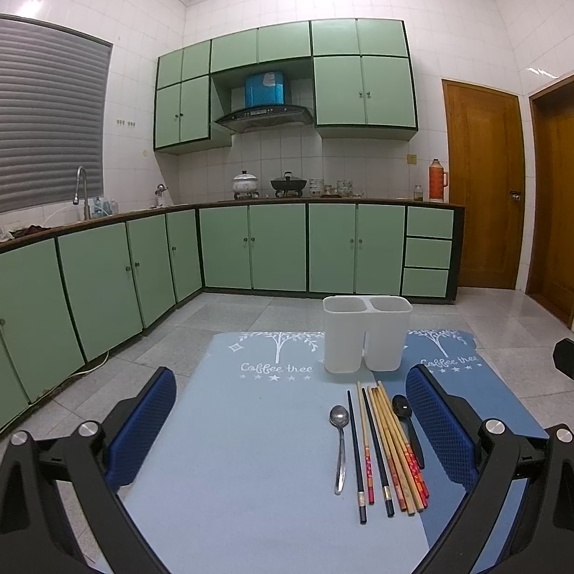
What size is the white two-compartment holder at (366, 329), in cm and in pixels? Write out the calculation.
True size ≈ 13.2 cm
Edges: (367, 295), (368, 368)
Size in pixels = √((368 - 367)² + (368 - 295)²) = 73 px
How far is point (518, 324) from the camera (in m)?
1.593
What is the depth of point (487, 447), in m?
0.058
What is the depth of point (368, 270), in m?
2.090
